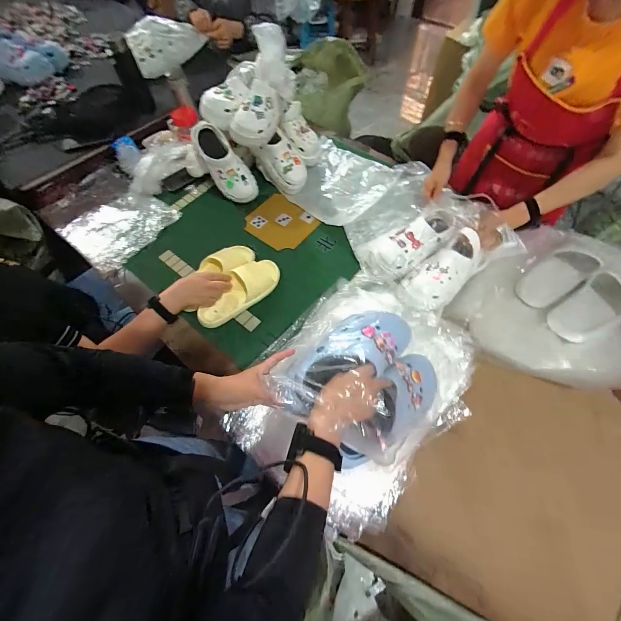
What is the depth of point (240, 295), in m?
0.759
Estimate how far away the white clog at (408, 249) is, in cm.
77.0
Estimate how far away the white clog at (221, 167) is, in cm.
88.2
